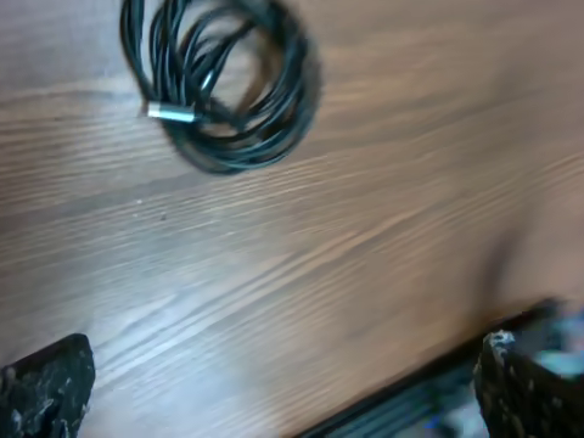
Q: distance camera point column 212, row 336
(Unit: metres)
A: roughly 0.334 m
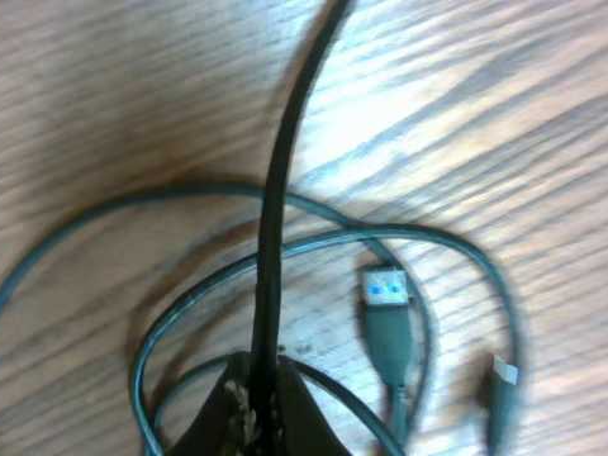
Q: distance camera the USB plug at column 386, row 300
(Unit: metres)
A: roughly 0.137 m
